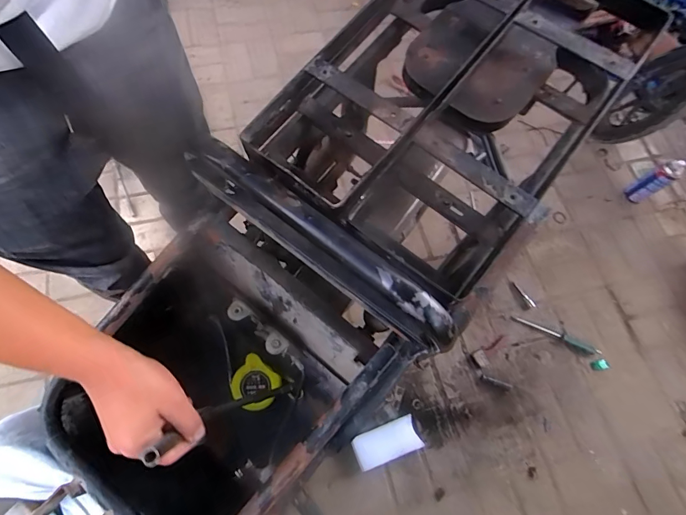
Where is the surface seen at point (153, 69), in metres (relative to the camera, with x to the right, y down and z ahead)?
(-0.230, -0.227, 0.460)

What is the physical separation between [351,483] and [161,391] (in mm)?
754

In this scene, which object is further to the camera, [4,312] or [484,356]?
[484,356]

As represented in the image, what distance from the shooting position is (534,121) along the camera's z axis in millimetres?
1352

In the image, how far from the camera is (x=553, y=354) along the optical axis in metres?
1.110

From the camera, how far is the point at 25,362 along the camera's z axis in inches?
11.07

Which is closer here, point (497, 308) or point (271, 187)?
point (271, 187)

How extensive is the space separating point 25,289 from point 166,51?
0.331m

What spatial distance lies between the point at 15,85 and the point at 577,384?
1.264 m

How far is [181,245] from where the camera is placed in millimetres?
428

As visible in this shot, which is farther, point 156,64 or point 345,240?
point 156,64

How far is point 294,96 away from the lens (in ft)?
1.801

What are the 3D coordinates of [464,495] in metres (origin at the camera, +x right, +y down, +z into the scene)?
(0.283, 0.565, 0.959)

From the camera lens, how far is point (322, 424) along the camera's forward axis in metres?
0.376

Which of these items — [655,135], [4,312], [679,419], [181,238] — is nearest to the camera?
[4,312]

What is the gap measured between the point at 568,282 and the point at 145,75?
119.0 cm

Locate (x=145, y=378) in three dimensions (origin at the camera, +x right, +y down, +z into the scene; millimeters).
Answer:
(-173, 106, 331)

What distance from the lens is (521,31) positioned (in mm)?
579

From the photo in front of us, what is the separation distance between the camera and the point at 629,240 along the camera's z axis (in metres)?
1.234

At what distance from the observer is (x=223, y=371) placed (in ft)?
1.985

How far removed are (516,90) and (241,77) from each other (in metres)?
1.135

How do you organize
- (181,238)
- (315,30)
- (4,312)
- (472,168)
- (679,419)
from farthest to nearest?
1. (315,30)
2. (679,419)
3. (472,168)
4. (181,238)
5. (4,312)

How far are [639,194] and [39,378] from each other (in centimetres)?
177.7
